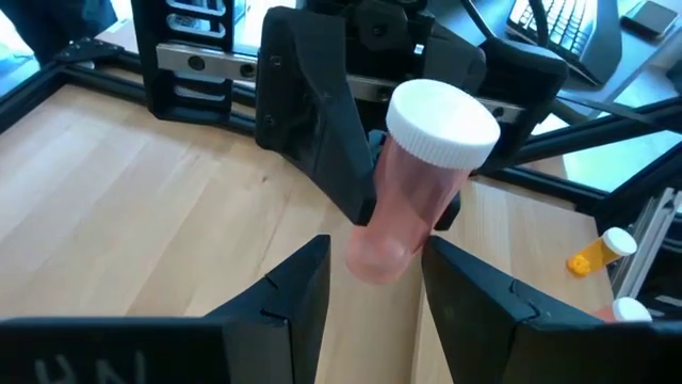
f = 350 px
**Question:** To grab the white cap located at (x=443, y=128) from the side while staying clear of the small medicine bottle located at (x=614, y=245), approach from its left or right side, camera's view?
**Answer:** Left.

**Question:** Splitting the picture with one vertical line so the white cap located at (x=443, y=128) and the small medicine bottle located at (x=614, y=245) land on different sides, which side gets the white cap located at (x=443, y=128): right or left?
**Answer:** Left.

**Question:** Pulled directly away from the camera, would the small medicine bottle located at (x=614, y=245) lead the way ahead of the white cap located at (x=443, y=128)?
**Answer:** Yes.

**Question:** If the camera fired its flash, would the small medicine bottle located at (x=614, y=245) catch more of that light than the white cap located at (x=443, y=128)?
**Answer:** No.

